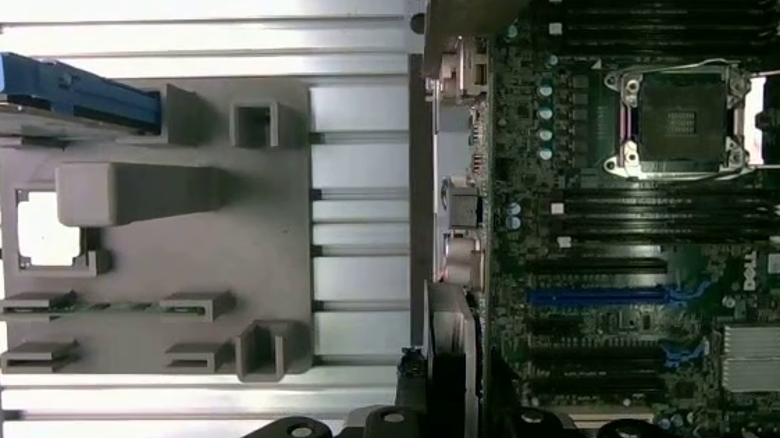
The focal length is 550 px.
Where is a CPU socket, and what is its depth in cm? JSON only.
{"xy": [677, 117], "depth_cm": 36.0}
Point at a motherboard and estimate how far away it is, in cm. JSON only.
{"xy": [672, 173], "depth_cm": 36.3}
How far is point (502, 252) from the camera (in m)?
0.37
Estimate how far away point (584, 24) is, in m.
0.36
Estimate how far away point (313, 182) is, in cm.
38.7
